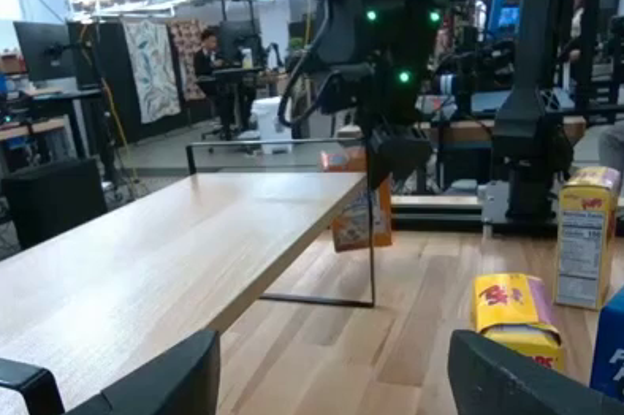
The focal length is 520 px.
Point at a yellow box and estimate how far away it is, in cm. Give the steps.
Position in the image: (588, 197)
Endpoints: (576, 305), (592, 166)
Apparent span = sqrt((592 - 576)^2 + (305 - 166)^2) = 140 px
Real span ≈ 13.6 cm
Distance = focal length * real span / apparent span = 520 * 13.6 / 140 = 50.5 cm
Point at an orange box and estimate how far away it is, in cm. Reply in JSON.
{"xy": [349, 227], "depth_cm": 62.2}
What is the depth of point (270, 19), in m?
5.00
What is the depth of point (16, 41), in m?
4.21
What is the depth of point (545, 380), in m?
0.08
